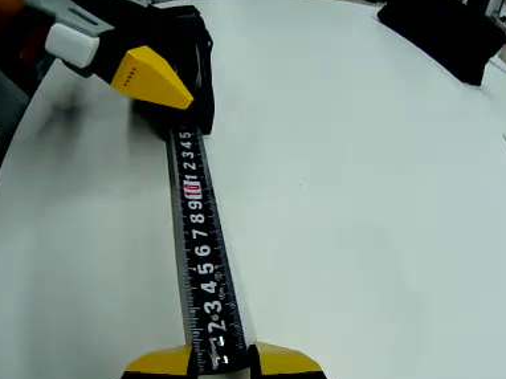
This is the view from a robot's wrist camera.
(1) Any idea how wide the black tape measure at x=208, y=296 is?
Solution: Approximately 2.4 cm.
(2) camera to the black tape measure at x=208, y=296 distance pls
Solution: Approximately 12.5 cm.
